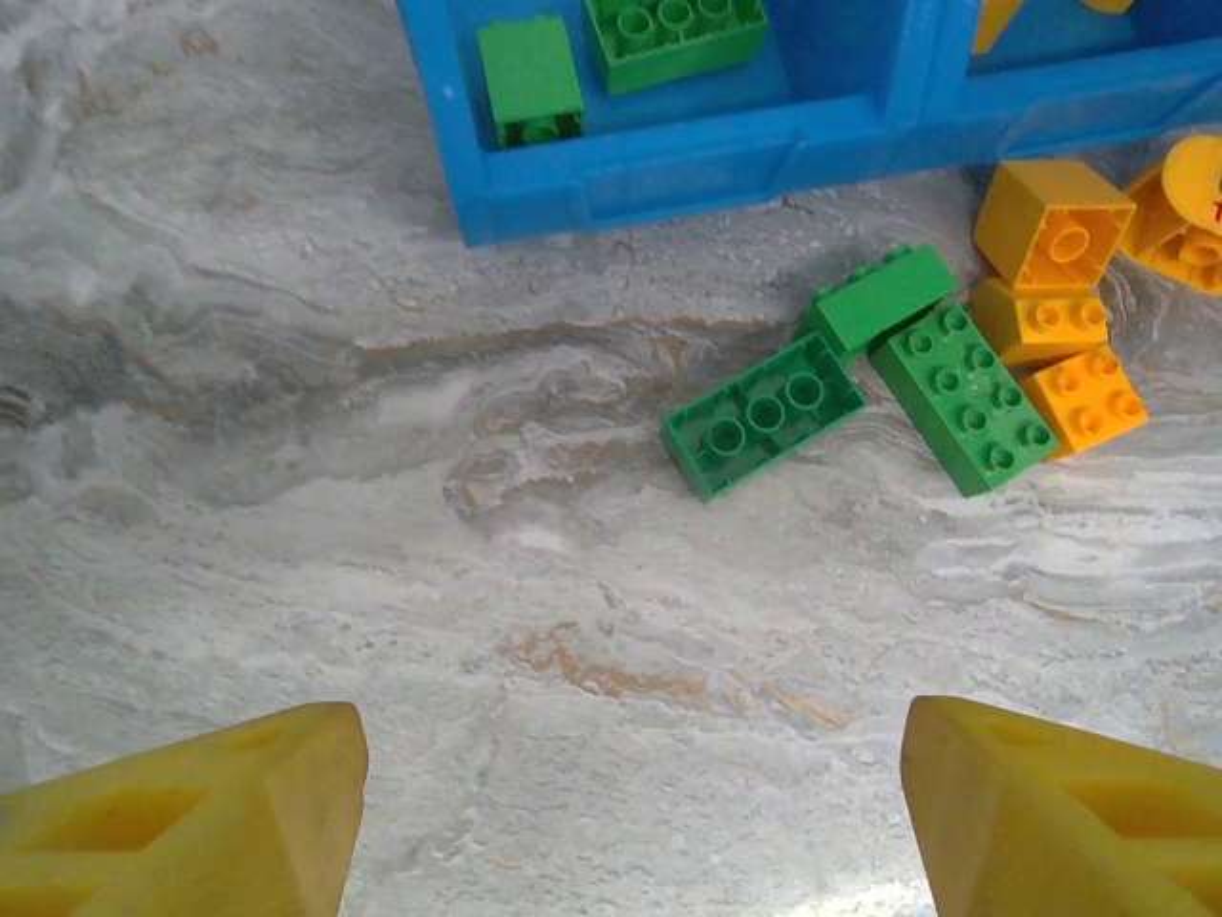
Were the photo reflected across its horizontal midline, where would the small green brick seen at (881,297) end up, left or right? Right
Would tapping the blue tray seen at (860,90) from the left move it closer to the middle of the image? No
